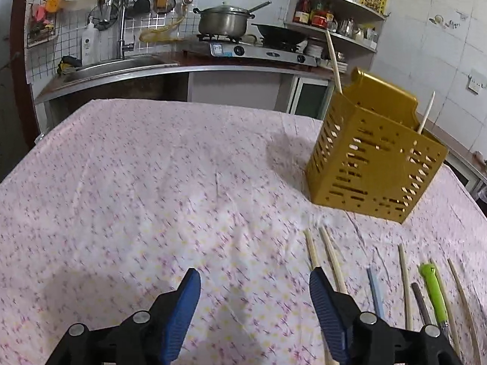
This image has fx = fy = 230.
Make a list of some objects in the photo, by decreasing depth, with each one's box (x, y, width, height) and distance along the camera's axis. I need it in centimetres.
corner shelf: [285, 22, 92, 31]; 148.7 cm
black frying pan: [252, 23, 54, 22]; 104.0 cm
gas stove: [185, 40, 132, 27]; 83.3 cm
metal sink: [63, 55, 115, 28]; 68.4 cm
yellow plastic basket: [306, 69, 141, 154]; 22.9 cm
green handled peeler: [419, 263, 30, 75]; 22.3 cm
wooden chopstick: [320, 226, 28, 68]; 20.6 cm

